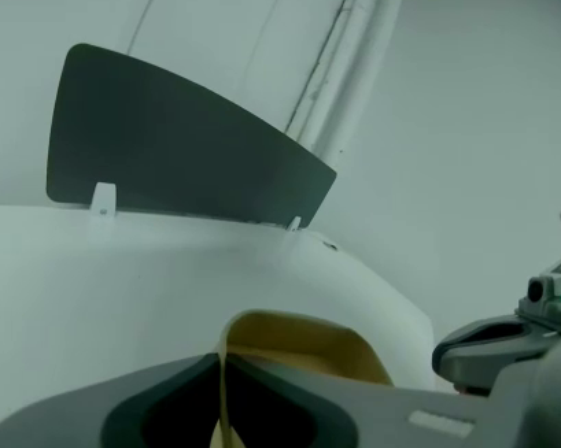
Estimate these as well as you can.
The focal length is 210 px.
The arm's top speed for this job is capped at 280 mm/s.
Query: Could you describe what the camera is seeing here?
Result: A dark panel stands upright, held by small white clips along the edge of a pale, smooth surface, with a plain light wall and some white pipes behind it. Lower down there is a hollow yellowish-tan object close to the camera, with dark and grey parts that look like the gripper around it. A grey piece of equipment shows at the right edge.
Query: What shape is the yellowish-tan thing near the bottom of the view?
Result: Hollow, with a rounded rim
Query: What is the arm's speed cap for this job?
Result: The arm's speed is capped at 280 mm/s.
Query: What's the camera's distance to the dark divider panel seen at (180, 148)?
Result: 32.8cm
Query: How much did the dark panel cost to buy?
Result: Can't tell from a photo
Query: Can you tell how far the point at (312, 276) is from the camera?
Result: 48.4cm
